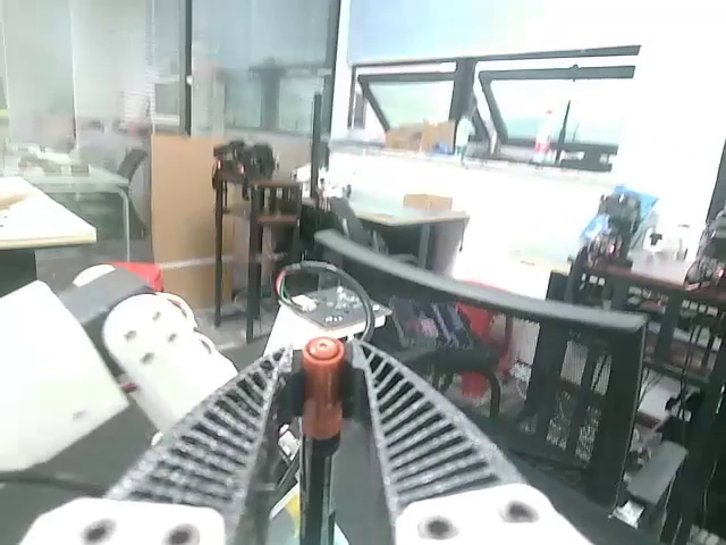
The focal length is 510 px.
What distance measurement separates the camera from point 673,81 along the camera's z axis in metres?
1.97

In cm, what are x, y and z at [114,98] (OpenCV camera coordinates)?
(-137.6, -93.6, 275.4)

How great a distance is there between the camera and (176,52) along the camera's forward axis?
291.6cm

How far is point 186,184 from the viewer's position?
2659mm

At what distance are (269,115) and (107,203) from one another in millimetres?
1164

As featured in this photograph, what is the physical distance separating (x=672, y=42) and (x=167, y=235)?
240.8 cm

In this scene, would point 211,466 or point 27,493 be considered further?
point 27,493

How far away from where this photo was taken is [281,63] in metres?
3.32

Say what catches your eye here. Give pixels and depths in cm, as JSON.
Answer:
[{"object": "orange cap", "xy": [323, 387], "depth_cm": 12.3}]

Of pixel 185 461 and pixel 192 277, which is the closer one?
pixel 185 461

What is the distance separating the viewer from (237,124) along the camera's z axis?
3220mm

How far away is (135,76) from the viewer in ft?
9.21

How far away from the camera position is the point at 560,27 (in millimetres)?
2324

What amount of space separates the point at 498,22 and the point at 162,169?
1842 millimetres

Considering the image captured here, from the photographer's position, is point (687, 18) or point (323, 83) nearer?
point (687, 18)

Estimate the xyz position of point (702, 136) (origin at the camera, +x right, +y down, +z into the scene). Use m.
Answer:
(1.215, -0.498, 1.877)

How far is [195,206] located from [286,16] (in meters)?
1.47

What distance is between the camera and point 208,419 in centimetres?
9.6
